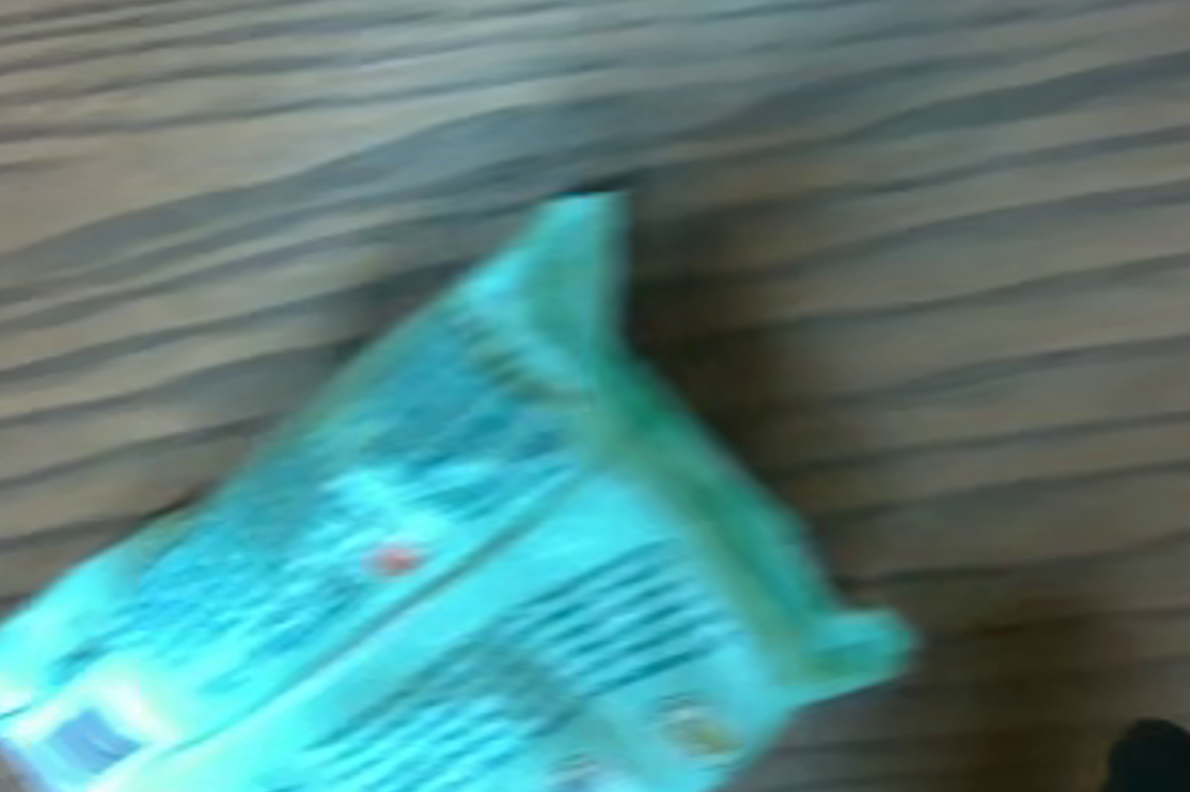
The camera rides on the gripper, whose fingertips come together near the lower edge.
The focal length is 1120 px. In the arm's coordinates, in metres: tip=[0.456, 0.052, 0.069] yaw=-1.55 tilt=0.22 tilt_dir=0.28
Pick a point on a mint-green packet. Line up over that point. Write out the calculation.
Mint-green packet: at (447, 649)
Spot straight below the gripper: (591, 568)
Gap right in the image ≈ -0.019 m
Gap up in the image ≈ -0.014 m
Image right, in the arm's axes = (cos(yaw), sin(yaw)) = (cos(-1.55), sin(-1.55)) = (0.021, -1.000)
Image up, in the arm's axes = (-sin(yaw), cos(yaw)) = (1.000, 0.021)
Move = gap right × image right + gap up × image up = -0.019 × (0.021, -1.000) + (-0.014) × (1.000, 0.021) = (-0.014, 0.019) m
New position = tip + move = (0.456, 0.052) + (-0.014, 0.019) = (0.442, 0.071) m
Length of the move = √((-0.014)² + 0.019²) = 0.024 m
Lined up already (within 0.02 m)? 0.024 ≥ 0.02, so no
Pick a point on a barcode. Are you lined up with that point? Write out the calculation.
Barcode: at (87, 745)
Spot straight below the gripper: (591, 568)
Gap right in the image ≈ -0.073 m
Gap up in the image ≈ -0.032 m
Image right, in the arm's axes = (cos(yaw), sin(yaw)) = (cos(-1.55), sin(-1.55)) = (0.021, -1.000)
Image up, in the arm's axes = (-sin(yaw), cos(yaw)) = (1.000, 0.021)
Move = gap right × image right + gap up × image up = -0.073 × (0.021, -1.000) + (-0.032) × (1.000, 0.021) = (-0.034, 0.072) m
New position = tip + move = (0.456, 0.052) + (-0.034, 0.072) = (0.422, 0.124) m
Length of the move = √((-0.034)² + 0.072²) = 0.080 m
Lined up (within 0.02 m)? 0.080 ≥ 0.02, so no
